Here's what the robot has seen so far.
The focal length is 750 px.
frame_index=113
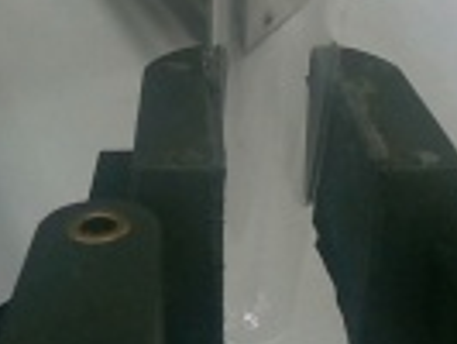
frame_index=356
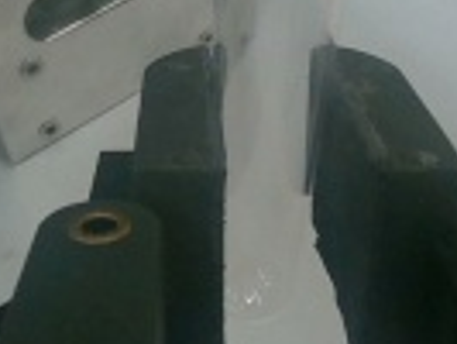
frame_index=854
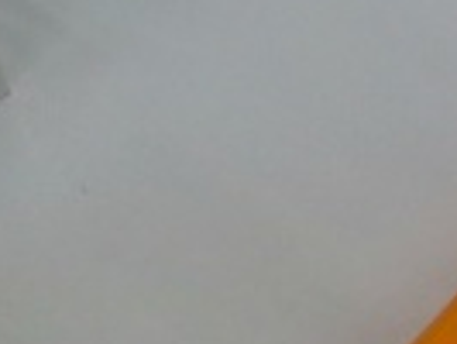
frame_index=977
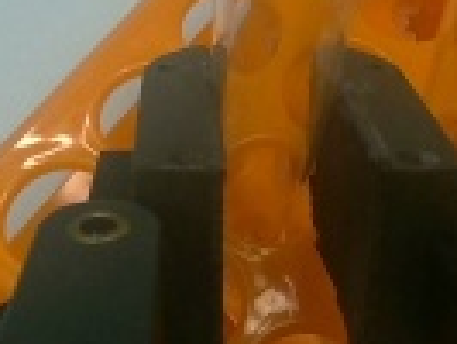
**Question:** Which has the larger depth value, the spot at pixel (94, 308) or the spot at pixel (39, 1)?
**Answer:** The spot at pixel (39, 1).

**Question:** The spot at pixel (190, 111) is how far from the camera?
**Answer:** Approximately 3.4 inches.

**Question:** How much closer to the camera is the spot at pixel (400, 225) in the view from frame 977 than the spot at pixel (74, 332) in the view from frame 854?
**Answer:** 7.1 inches.

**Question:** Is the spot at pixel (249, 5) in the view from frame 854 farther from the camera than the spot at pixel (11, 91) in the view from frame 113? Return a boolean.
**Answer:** True

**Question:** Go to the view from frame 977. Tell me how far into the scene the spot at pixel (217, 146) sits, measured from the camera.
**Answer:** Approximately 3.2 inches.

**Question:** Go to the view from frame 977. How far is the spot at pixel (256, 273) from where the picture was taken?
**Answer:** Approximately 3.8 inches.

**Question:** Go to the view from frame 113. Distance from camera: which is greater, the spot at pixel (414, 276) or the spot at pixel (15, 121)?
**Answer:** The spot at pixel (15, 121).

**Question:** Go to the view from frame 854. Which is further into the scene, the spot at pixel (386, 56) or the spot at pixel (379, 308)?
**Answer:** The spot at pixel (386, 56).

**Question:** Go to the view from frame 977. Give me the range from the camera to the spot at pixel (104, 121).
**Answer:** Approximately 4.9 inches.

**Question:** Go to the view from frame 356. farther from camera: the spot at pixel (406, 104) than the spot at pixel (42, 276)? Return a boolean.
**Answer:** True

